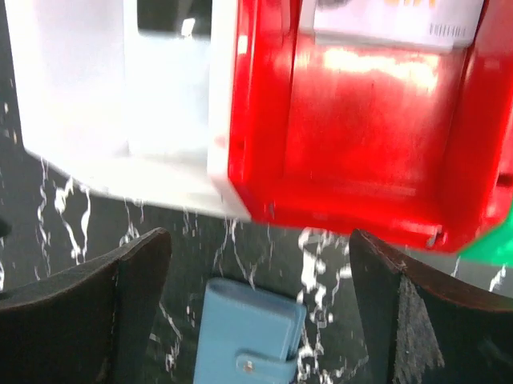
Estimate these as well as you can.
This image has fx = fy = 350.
Is a right pan the correct fix for the red bin near (368, 120) being off-centre?
Answer:
yes
If a wipe transition reveals the image starting from the right edge, is the gripper revealed after or before the pale credit card near (396, 16)?
Answer:
after
After mirroring the image top-to-bottom, is the pale credit card near (396, 16) on the left or right side?
Answer:
right
